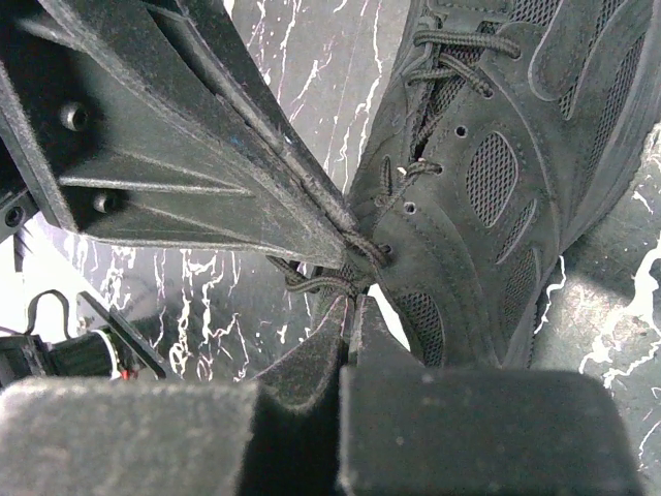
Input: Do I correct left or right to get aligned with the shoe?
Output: For the shoe, it's right.
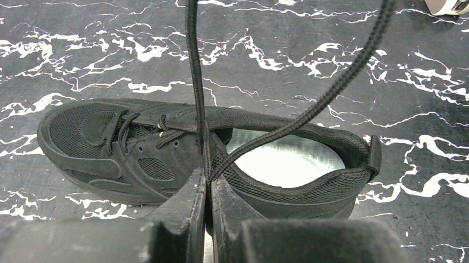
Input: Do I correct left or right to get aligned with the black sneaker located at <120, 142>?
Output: For the black sneaker located at <120, 142>, it's left.
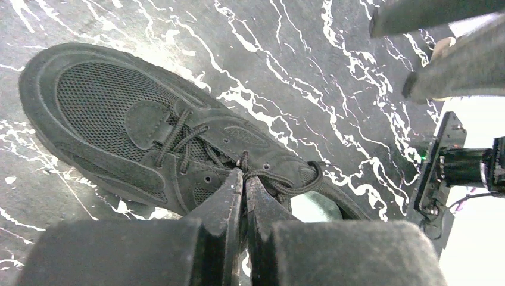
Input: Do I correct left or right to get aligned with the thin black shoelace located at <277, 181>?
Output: For the thin black shoelace located at <277, 181>, it's right.
